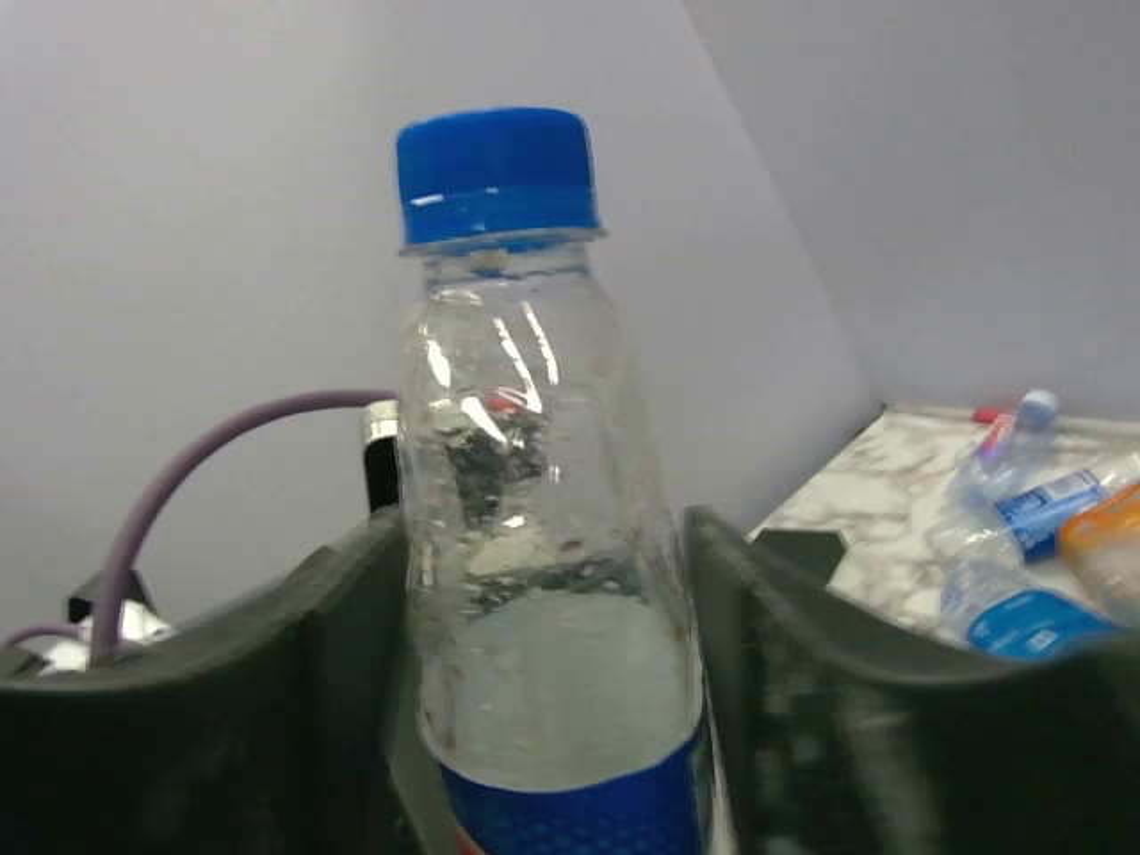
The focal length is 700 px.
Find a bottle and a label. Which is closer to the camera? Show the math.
Bottle: pixel (1016, 446), depth ≈ 70.8 cm
Label: pixel (1035, 515), depth ≈ 57.6 cm
Compare the depths: 57.6 < 70.8
Closer to the camera: label
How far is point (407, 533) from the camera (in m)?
0.138
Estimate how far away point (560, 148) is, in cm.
11.3
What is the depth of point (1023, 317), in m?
0.711
